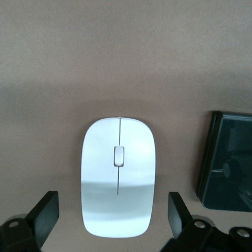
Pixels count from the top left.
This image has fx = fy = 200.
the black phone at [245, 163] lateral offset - right by 10.4 centimetres
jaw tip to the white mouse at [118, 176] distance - 3.0 centimetres
